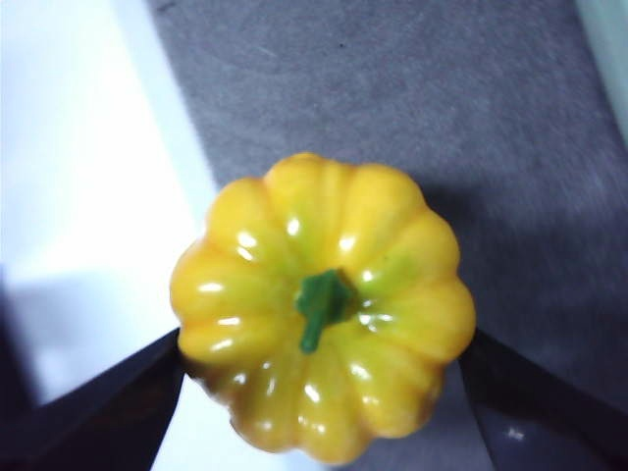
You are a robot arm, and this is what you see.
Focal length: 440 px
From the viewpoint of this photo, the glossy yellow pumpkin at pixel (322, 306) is 8.9 centimetres away.
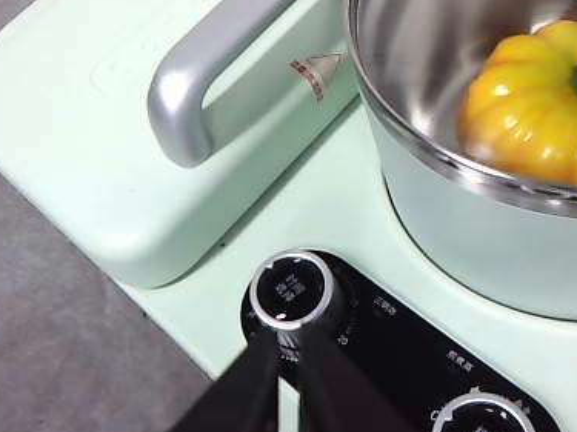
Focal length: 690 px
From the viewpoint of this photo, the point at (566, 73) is 24.4 centimetres away.
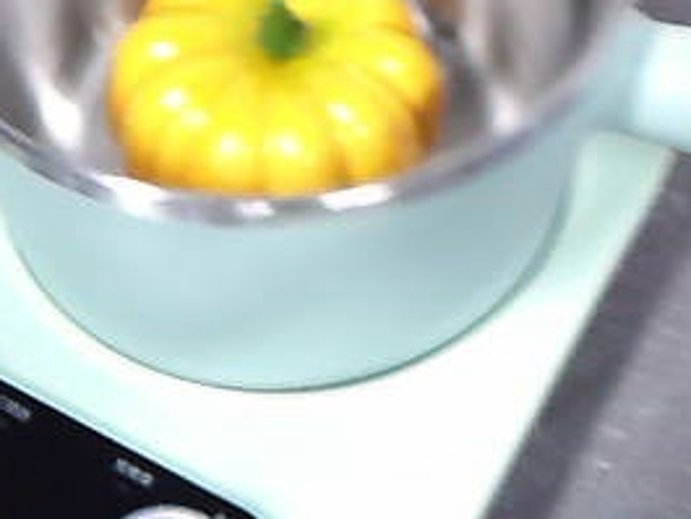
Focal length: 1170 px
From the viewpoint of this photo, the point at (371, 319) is 26.2 centimetres away.
